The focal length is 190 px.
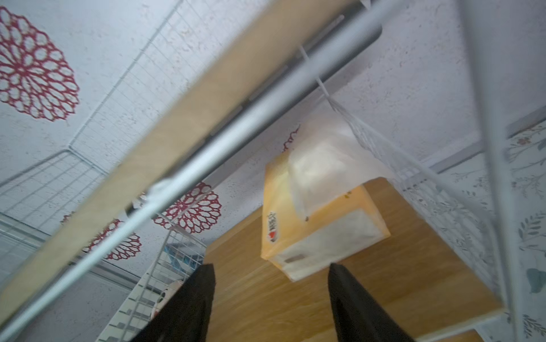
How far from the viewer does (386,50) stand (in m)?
0.335

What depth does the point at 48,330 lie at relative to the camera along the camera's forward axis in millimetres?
483

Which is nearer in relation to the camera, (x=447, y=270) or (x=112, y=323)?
(x=447, y=270)

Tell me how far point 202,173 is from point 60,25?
1.388 ft

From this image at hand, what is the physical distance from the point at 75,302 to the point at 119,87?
0.599 metres

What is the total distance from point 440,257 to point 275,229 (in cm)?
11.5

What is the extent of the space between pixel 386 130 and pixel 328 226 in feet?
1.185

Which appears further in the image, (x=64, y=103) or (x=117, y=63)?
(x=64, y=103)

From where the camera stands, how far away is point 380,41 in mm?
328

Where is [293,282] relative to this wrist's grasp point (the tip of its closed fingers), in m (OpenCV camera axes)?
(0.022, 0.057, 0.097)

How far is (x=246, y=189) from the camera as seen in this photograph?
1.599 feet

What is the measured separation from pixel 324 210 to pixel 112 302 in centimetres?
80.3

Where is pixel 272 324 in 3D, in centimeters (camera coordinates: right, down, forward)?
(0.2, 13.8, 17.9)

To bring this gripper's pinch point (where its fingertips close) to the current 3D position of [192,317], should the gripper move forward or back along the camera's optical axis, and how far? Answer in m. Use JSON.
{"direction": "back", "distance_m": 0.022}

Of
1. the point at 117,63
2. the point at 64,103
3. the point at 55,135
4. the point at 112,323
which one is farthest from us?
the point at 112,323

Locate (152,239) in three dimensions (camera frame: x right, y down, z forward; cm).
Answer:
(-35.6, 20.2, 57.5)

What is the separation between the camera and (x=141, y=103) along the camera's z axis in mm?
365

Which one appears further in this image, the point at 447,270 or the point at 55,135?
the point at 55,135

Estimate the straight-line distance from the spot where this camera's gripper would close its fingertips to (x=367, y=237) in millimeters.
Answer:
92

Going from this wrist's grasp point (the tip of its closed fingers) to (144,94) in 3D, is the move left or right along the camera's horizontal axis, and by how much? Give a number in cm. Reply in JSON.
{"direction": "left", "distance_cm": 23.7}

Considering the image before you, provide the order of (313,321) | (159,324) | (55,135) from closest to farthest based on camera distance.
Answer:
(159,324), (313,321), (55,135)

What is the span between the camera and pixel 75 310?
536 mm

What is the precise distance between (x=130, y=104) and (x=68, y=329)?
604 millimetres

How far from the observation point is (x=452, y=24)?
1.037ft

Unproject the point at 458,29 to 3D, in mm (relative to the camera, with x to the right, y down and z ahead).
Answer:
(316, -216, 320)

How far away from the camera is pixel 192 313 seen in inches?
2.87

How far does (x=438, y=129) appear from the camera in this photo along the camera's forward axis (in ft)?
1.346
